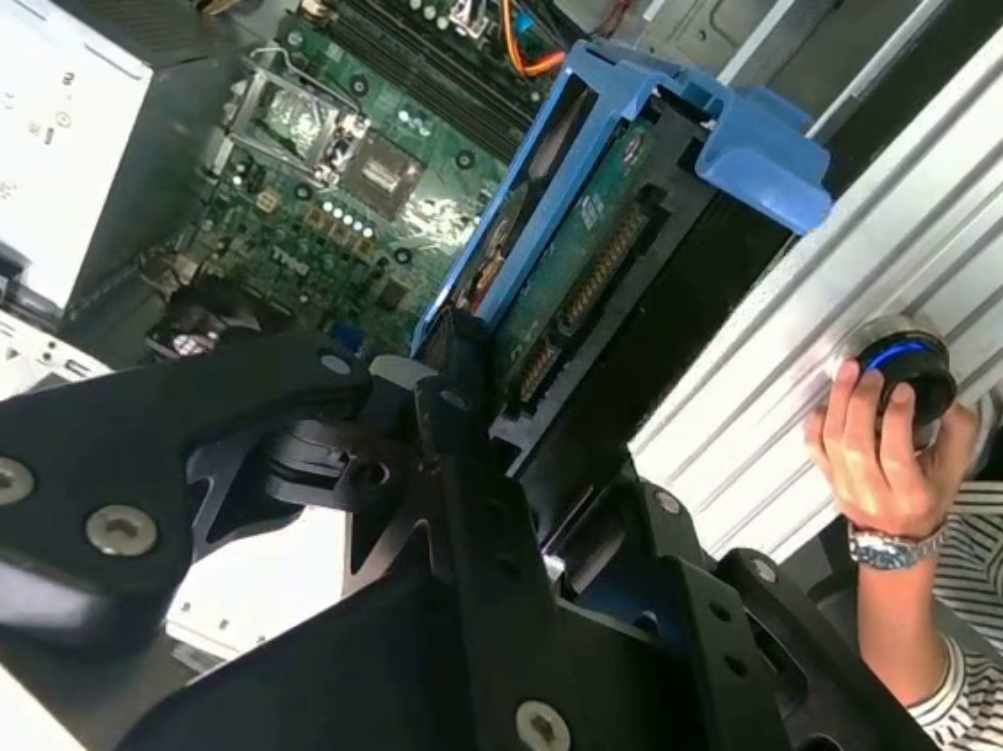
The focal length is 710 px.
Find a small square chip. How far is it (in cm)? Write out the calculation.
Pixel: (382, 177)
Edges: (354, 157), (410, 192)
Apparent span = sqrt((410 - 354)^2 + (192 - 157)^2) = 66 px
Actual span ≈ 4.0 cm
Depth = focal length * actual span / apparent span = 710 * 4.0 / 66 = 43.0 cm
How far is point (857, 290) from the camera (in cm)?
48.3
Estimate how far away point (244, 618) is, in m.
0.692
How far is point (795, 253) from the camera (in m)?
0.473
